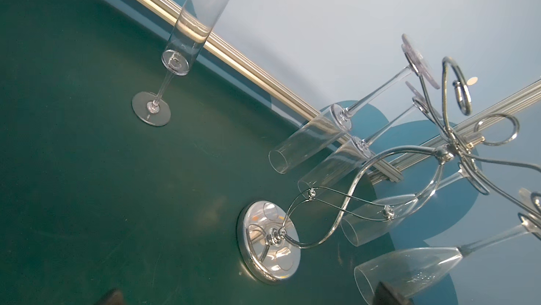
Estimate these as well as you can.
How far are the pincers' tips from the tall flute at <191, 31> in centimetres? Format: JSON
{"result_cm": 31.4}
